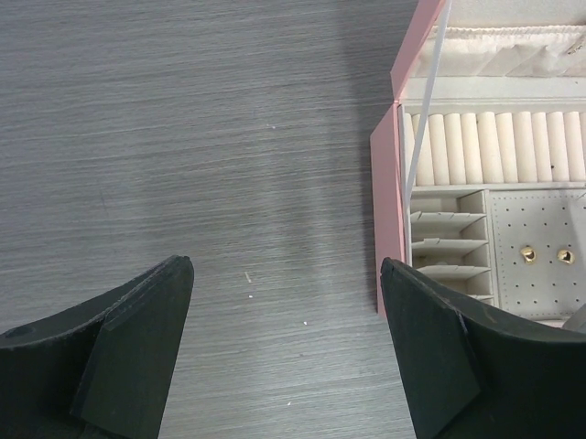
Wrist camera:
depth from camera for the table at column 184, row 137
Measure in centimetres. 34.3 centimetres
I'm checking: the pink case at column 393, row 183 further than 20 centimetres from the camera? yes
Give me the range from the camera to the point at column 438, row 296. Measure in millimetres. 98 millimetres
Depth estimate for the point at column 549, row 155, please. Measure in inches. 11.1 inches
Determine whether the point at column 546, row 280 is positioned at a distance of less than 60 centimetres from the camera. yes
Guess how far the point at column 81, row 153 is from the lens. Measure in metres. 0.339 metres
